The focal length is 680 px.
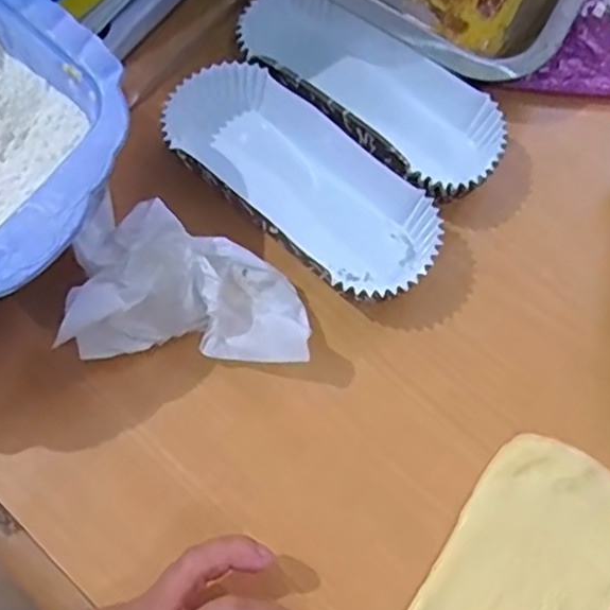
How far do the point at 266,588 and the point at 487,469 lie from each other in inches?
4.17

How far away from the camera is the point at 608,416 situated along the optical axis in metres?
0.306

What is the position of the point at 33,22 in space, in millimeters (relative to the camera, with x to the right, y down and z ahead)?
(-118, -122, 295)

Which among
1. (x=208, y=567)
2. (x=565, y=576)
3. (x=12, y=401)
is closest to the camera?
(x=208, y=567)

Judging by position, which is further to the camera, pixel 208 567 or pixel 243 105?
pixel 243 105

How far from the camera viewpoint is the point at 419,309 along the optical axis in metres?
0.324

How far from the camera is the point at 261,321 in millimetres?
303

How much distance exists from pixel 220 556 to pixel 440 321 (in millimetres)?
146

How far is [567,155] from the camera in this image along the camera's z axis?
14.09 inches

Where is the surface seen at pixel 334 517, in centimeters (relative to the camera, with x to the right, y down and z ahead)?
(1.3, 9.1, 29.0)

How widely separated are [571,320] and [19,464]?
260 mm

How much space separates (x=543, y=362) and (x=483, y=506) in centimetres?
7.5

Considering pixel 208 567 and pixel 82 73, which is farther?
pixel 82 73

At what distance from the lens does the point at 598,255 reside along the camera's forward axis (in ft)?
1.108

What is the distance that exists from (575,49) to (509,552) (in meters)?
0.272

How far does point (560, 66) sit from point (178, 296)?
0.804 feet

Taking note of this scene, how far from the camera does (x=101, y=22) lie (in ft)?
1.119

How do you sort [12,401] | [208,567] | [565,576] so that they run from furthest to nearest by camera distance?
[12,401] > [565,576] > [208,567]

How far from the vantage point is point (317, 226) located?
1.133 ft

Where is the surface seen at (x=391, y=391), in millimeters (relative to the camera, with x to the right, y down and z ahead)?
(40, 40, 309)

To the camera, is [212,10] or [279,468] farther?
[212,10]

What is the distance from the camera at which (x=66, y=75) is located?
296mm

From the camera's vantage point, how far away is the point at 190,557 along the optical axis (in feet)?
0.831
